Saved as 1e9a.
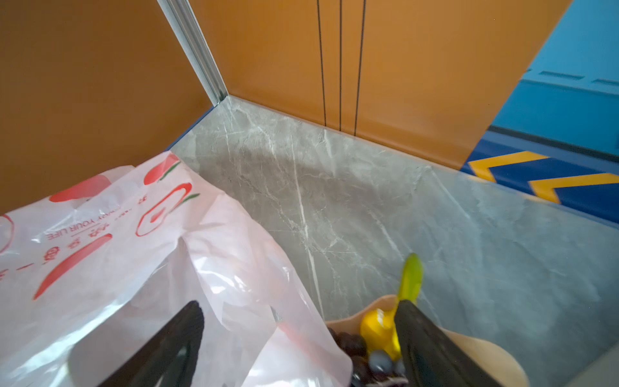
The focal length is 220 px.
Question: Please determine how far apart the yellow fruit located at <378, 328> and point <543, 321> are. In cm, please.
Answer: 22 centimeters

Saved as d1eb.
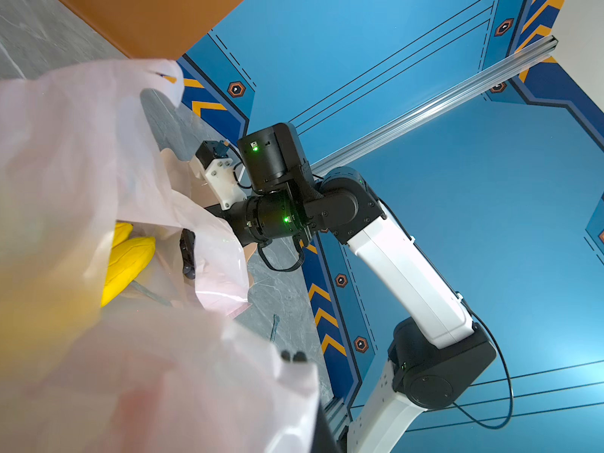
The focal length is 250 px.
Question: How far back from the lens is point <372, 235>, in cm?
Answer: 29 centimeters

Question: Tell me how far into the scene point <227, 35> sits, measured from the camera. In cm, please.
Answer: 53 centimeters

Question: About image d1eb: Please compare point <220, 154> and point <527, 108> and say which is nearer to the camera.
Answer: Point <220, 154>

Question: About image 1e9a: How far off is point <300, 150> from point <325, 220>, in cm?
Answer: 16 centimeters

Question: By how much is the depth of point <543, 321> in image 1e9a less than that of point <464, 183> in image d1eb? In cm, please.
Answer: 54 centimeters

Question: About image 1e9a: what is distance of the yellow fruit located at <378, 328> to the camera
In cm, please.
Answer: 20 centimeters

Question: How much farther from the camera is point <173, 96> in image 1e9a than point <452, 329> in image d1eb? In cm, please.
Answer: 23 centimeters

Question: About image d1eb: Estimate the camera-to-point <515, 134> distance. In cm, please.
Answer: 76 centimeters

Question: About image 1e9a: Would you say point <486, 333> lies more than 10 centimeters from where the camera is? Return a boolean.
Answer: True

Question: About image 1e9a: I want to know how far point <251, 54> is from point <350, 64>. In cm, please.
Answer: 23 centimeters

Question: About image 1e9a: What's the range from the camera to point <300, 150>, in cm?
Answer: 45 centimeters

